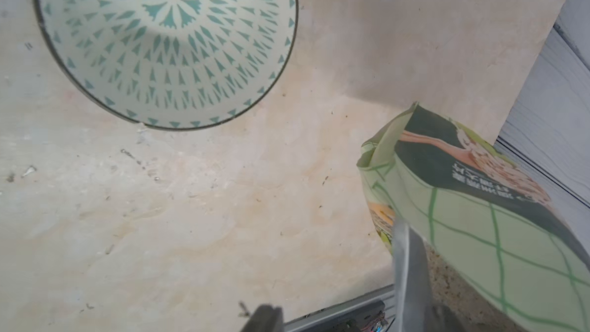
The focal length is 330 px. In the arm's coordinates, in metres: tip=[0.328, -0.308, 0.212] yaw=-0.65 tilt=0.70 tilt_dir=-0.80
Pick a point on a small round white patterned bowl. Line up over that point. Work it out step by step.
Small round white patterned bowl: pixel (166, 0)
Going straight down, the gripper lands at: (183, 112)
Offset right in the picture ~ 0.015 m (as if seen from straight overhead; perspective puts the point's pixel left of the landing spot)
Offset up in the picture ~ 0.048 m
Picture right, in the arm's axes = (cos(yaw), sin(yaw)) = (cos(-0.65), sin(-0.65)) = (0.796, -0.605)
Picture up, in the arm's axes = (-sin(yaw), cos(yaw)) = (0.605, 0.796)
Move = offset right * picture right + offset up * picture up = 0.015 * (0.796, -0.605) + 0.048 * (0.605, 0.796) = (0.041, 0.029) m
Goal = tip + move = (0.328, -0.308) + (0.041, 0.029) = (0.369, -0.279) m
Length of the move = sqrt(0.041**2 + 0.029**2) = 0.050 m
Lined up before the move (within 0.02 m)? 0.050 >= 0.02, so no
